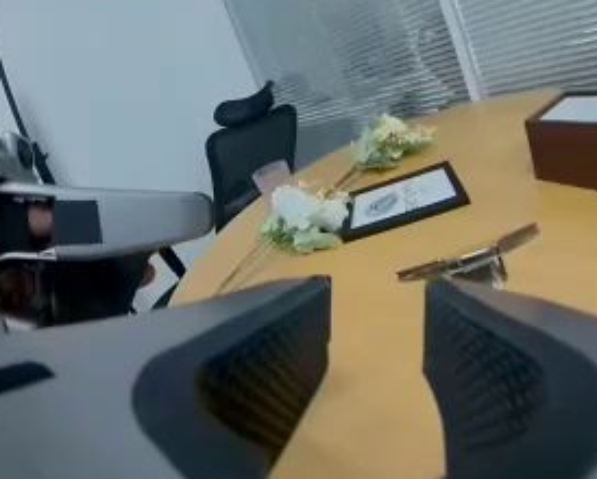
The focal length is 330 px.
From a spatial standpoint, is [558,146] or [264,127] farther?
[264,127]

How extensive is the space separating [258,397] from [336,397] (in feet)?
0.799

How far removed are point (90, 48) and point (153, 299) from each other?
119.6 centimetres

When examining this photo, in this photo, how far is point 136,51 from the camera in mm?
1354

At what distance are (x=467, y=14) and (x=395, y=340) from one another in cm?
85.6

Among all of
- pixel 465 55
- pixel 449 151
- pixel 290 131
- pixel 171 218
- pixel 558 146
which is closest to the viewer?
pixel 171 218

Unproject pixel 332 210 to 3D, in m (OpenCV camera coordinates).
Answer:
(0.052, -0.044, 0.518)

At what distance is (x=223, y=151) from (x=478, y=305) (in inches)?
60.54

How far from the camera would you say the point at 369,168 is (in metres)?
0.713

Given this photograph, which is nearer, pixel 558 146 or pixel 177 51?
pixel 558 146

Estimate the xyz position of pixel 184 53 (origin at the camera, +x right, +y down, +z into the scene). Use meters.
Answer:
(-0.601, -0.853, 1.427)

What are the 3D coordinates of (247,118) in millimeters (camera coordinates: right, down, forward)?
(-248, -530, 1441)

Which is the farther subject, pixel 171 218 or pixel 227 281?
pixel 227 281

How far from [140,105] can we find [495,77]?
1.499 m

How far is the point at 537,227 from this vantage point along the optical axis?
0.332m

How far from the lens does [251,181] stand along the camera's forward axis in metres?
1.445

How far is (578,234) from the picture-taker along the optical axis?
290mm

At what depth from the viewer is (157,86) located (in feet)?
4.705

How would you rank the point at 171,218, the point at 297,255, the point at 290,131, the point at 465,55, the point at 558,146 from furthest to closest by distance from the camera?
1. the point at 290,131
2. the point at 465,55
3. the point at 297,255
4. the point at 558,146
5. the point at 171,218

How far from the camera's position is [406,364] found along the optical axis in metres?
0.301

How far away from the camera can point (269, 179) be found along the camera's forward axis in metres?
0.693

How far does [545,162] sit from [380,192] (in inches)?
11.43

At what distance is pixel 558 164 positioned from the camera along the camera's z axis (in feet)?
1.130
